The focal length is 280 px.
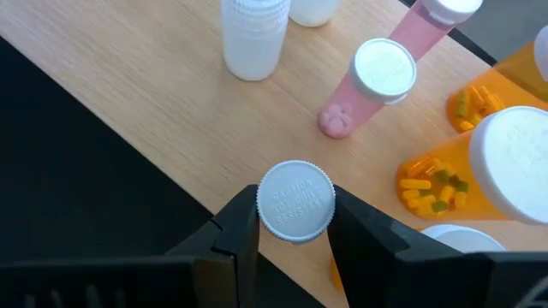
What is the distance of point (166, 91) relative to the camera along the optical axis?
167 mm

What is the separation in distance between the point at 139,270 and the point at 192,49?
16.7 centimetres

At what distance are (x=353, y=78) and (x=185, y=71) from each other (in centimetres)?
10.6

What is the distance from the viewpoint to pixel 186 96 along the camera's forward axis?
16.7cm

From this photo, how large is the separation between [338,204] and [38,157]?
0.671 feet

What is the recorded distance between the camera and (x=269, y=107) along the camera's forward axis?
0.17 meters

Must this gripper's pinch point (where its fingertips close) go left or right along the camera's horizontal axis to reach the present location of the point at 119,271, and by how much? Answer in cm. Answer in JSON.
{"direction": "left", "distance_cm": 3.0}

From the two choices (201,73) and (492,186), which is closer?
(492,186)

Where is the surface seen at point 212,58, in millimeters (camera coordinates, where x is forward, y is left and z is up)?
(176, 37, 60)

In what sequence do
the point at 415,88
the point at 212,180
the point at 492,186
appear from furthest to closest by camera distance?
the point at 415,88, the point at 212,180, the point at 492,186

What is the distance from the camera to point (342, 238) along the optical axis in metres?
0.09

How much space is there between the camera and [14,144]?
187 mm

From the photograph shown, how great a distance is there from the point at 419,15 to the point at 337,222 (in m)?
0.12

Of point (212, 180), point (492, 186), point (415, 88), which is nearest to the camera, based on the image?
point (492, 186)

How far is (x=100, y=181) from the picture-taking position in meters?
0.19

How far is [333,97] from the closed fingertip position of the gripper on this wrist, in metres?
0.06

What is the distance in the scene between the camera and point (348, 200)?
90mm

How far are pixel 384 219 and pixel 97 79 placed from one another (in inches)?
6.79

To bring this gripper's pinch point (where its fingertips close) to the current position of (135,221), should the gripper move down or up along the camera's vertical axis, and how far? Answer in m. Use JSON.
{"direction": "down", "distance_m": 0.025}

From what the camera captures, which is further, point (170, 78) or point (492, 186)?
point (170, 78)

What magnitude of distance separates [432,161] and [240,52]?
0.11 metres

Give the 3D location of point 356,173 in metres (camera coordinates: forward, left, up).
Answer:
(0.163, -0.049, -0.011)

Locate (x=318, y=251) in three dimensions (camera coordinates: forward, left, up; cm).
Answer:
(15.2, -2.5, -5.3)

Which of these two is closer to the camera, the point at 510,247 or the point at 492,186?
the point at 492,186

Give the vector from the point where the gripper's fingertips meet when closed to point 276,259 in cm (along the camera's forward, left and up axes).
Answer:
(4.0, 0.8, -3.8)

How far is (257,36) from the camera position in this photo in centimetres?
13.3

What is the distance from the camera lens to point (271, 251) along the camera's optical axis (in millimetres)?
150
